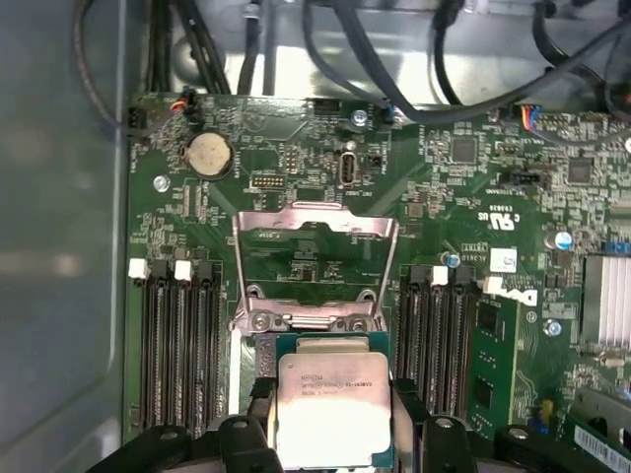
At what distance from the camera does the green board located at [295, 148] appear (mm)?
Answer:
190
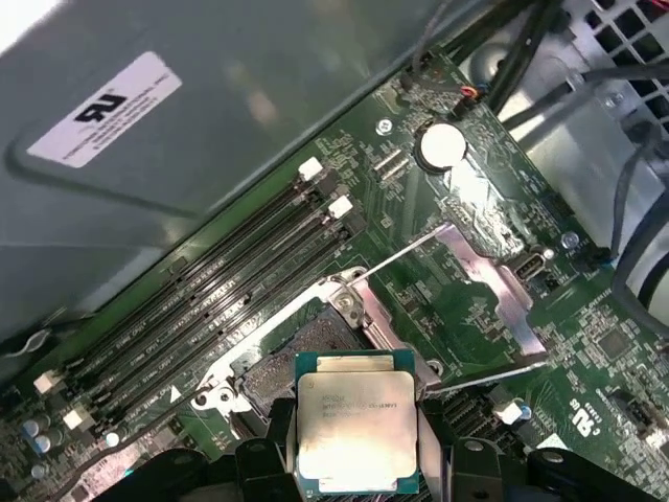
At what distance from the camera does the coin battery located at [443, 144] appear (mm)?
Answer:
186
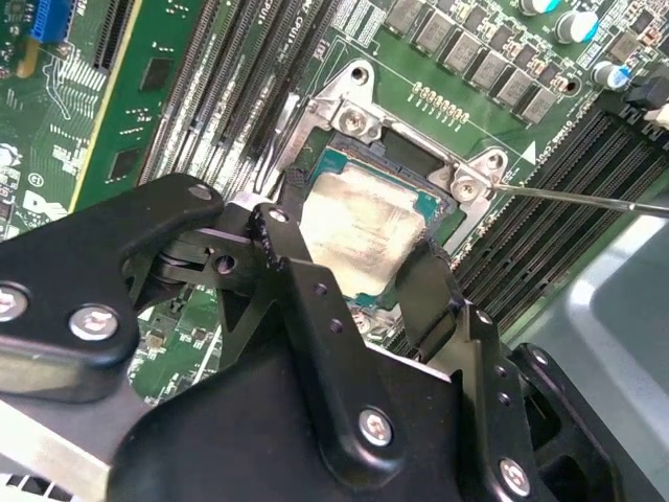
At what distance from the camera does point [650, 435] appear (mm)?
Answer:
124
